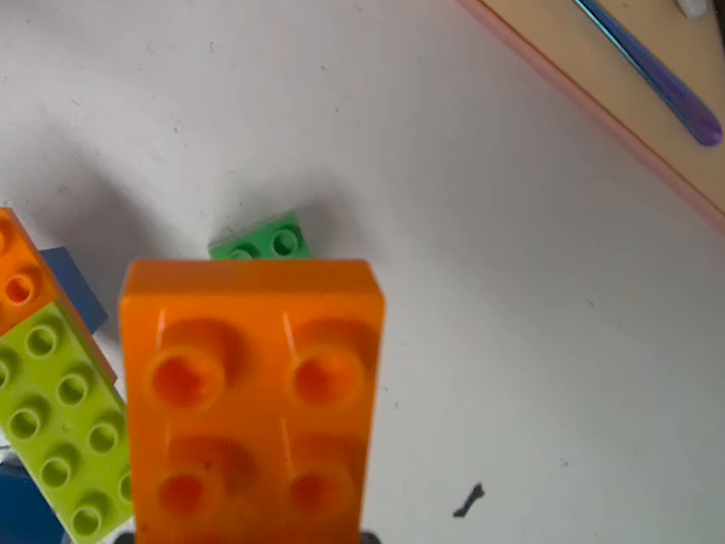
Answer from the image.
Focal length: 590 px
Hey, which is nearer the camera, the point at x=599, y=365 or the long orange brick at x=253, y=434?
the long orange brick at x=253, y=434
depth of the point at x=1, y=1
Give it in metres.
~0.197 m
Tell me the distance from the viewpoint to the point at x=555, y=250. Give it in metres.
~0.272 m
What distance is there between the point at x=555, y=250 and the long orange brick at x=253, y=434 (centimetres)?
~21.7 cm
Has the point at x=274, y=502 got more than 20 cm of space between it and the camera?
nope
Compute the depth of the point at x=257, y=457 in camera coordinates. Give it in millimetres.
~79 mm
